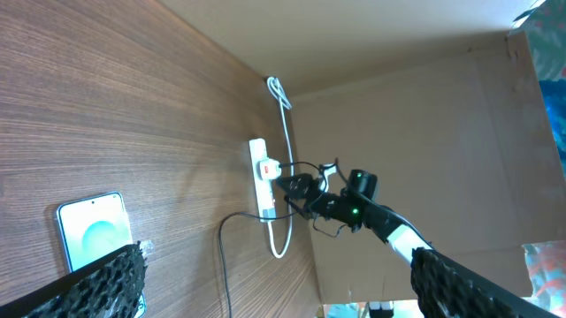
Right now, the phone is 28.0 cm from the gripper tips.
